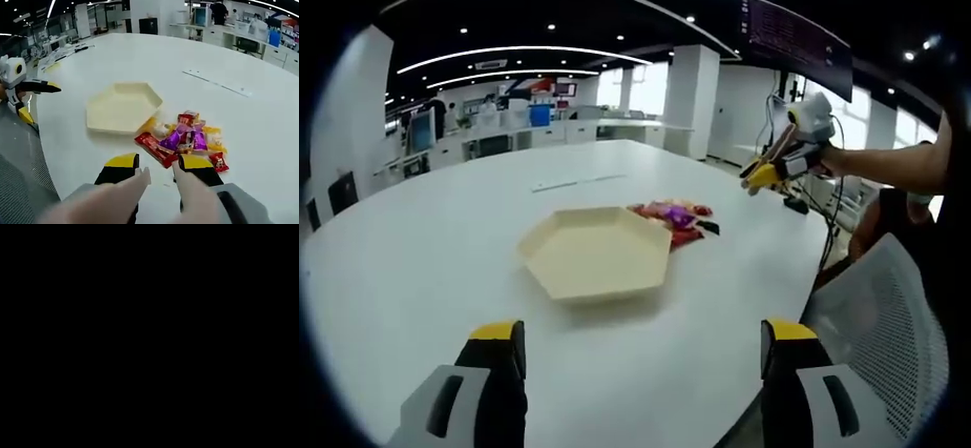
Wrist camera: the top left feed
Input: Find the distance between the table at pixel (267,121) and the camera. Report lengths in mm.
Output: 273 mm
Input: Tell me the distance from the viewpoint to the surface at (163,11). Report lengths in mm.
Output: 2213 mm
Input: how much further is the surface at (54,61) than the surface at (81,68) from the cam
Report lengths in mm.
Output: 213 mm
